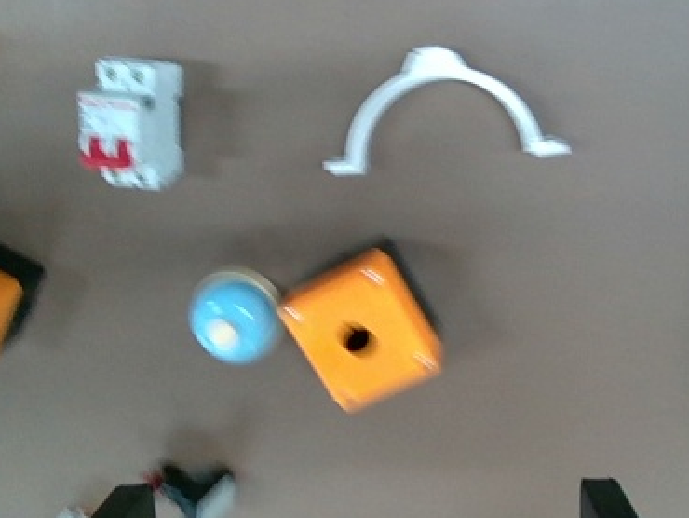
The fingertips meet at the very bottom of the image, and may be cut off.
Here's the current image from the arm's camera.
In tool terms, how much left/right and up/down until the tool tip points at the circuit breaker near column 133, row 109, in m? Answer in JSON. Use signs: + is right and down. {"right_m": -0.154, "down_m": -0.102}
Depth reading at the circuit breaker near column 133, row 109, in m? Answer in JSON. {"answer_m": 0.426}
